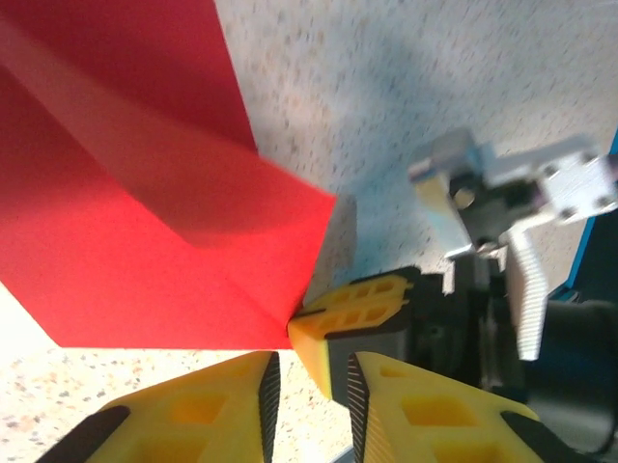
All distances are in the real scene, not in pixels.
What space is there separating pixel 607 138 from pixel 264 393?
0.505 metres

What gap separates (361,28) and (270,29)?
47 mm

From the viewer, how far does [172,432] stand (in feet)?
0.186

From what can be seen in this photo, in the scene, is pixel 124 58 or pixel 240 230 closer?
pixel 124 58

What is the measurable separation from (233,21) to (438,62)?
0.122 metres

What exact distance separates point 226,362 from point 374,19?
6.14 inches

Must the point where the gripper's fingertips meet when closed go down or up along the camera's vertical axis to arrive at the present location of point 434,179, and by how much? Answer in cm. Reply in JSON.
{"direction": "up", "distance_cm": 5.1}

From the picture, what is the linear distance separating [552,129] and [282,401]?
310 millimetres

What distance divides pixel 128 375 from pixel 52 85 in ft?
0.357

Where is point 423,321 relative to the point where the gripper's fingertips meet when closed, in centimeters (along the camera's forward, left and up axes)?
(5.2, -4.3, -0.1)

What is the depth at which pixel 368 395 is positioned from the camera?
69 millimetres

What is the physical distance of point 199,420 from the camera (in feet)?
0.227

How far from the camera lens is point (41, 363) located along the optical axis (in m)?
0.127

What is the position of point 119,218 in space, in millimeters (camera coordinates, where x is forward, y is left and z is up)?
(128, 65, 4)

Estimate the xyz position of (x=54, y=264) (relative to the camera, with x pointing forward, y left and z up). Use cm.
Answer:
(12.0, 8.2, -1.1)

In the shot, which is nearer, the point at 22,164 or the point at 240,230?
the point at 22,164

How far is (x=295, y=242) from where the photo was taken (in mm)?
179

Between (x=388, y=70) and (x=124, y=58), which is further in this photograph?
(x=388, y=70)

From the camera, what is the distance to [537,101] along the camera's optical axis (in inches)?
11.26

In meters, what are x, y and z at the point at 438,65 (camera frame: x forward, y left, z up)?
(0.203, -0.071, 0.090)

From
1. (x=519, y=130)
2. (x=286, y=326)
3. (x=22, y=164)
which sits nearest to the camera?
(x=22, y=164)

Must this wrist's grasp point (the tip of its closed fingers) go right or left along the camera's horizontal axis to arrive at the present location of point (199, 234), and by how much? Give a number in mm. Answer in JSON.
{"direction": "left", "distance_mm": 44}

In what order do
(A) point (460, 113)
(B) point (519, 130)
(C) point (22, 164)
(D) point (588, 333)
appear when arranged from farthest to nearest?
(B) point (519, 130) → (A) point (460, 113) → (D) point (588, 333) → (C) point (22, 164)

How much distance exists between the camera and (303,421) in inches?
9.18

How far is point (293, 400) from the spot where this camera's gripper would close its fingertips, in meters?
0.143

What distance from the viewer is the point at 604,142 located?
41.5cm

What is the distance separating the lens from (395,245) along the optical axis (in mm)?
232
